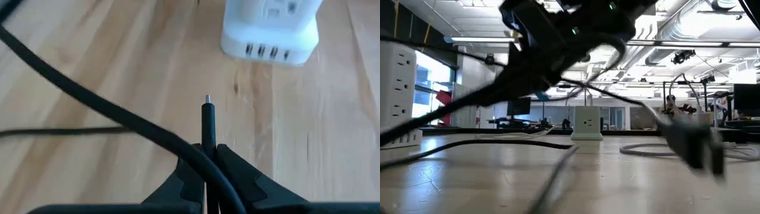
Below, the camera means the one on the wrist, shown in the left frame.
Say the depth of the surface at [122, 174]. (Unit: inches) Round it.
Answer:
About 6 in.
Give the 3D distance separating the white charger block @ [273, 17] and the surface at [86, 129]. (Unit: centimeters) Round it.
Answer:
About 18 cm.
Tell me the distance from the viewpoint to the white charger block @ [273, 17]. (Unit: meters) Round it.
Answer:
About 0.20 m.
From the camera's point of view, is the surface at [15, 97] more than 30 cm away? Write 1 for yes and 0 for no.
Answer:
0
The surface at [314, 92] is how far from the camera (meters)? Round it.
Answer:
About 0.20 m.
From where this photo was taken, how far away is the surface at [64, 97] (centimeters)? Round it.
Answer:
About 19 cm.
